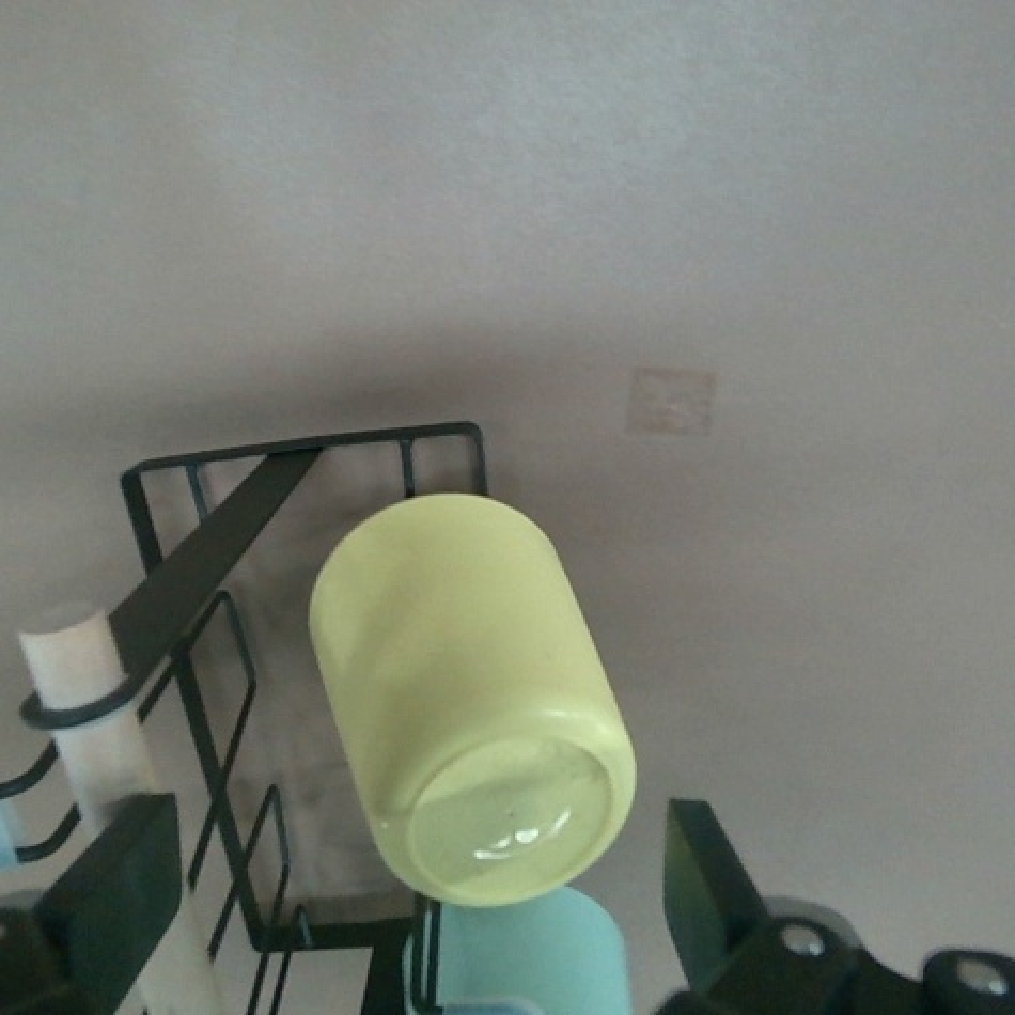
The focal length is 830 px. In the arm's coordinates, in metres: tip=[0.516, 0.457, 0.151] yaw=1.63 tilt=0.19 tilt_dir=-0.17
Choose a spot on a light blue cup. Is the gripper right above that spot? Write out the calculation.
Light blue cup: at (522, 964)
Spot straight below the gripper: (433, 791)
Offset right in the image ≈ 0.019 m
Offset up in the image ≈ -0.091 m
Image right, in the arm's axes = (cos(yaw), sin(yaw)) = (cos(1.63), sin(1.63)) = (-0.059, 0.998)
Image up, in the arm's axes = (-sin(yaw), cos(yaw)) = (-0.998, -0.059)
Move = offset right × image right + offset up × image up = 0.019 × (-0.059, 0.998) + (-0.091) × (-0.998, -0.059) = (0.090, 0.024) m
Goal = tip + move = (0.516, 0.457) + (0.090, 0.024) = (0.606, 0.481) m
Length of the move = √(0.090² + 0.024²) = 0.093 m
Lined up (within 0.02 m)? 0.093 ≥ 0.02, so no
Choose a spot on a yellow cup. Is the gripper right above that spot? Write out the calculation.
Yellow cup: at (469, 693)
Spot straight below the gripper: (433, 791)
Offset right in the image ≈ 0.007 m
Offset up in the image ≈ 0.019 m
Image right, in the arm's axes = (cos(yaw), sin(yaw)) = (cos(1.63), sin(1.63)) = (-0.059, 0.998)
Image up, in the arm's axes = (-sin(yaw), cos(yaw)) = (-0.998, -0.059)
Move = offset right × image right + offset up × image up = 0.007 × (-0.059, 0.998) + 0.019 × (-0.998, -0.059) = (-0.019, 0.006) m
Goal = tip + move = (0.516, 0.457) + (-0.019, 0.006) = (0.497, 0.463) m
Length of the move = √((-0.019)² + 0.006²) = 0.01992 m
Lined up (within 0.02 m)? 0.01992 < 0.02, so yes
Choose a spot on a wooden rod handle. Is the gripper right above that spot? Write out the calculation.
Wooden rod handle: at (107, 761)
Spot straight below the gripper: (433, 791)
Offset right in the image ≈ -0.053 m
Offset up in the image ≈ 0.025 m
Image right, in the arm's axes = (cos(yaw), sin(yaw)) = (cos(1.63), sin(1.63)) = (-0.059, 0.998)
Image up, in the arm's axes = (-sin(yaw), cos(yaw)) = (-0.998, -0.059)
Move = offset right × image right + offset up × image up = -0.053 × (-0.059, 0.998) + 0.025 × (-0.998, -0.059) = (-0.022, -0.054) m
Goal = tip + move = (0.516, 0.457) + (-0.022, -0.054) = (0.494, 0.403) m
Length of the move = √((-0.022)² + (-0.054)²) = 0.058 m
Lined up (within 0.02 m)? 0.058 ≥ 0.02, so no
